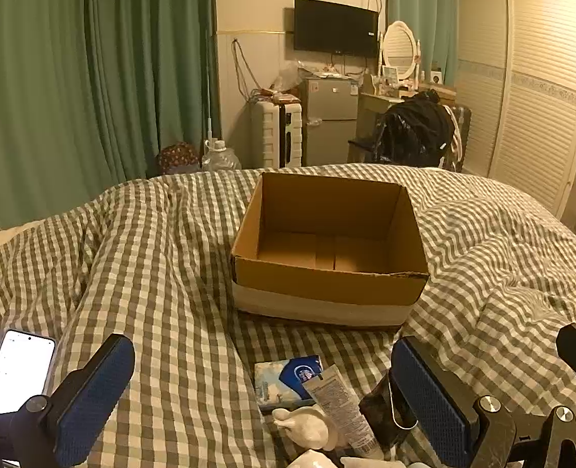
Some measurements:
Taking depth into account, what's the distance between the open brown cardboard box at 328,252 and pixel 439,267?
Around 0.18 m.
How far does the camera sit from the open brown cardboard box at 328,252?
The depth is 0.48 m.
How much is the distance from pixel 338,461 to pixel 493,57?
3.09 m
Which is farther away in this picture, pixel 439,267 or pixel 285,70?
Pixel 285,70 is the more distant one.
Pick the farther one: pixel 338,461 or pixel 70,126.
Pixel 70,126 lies farther out.
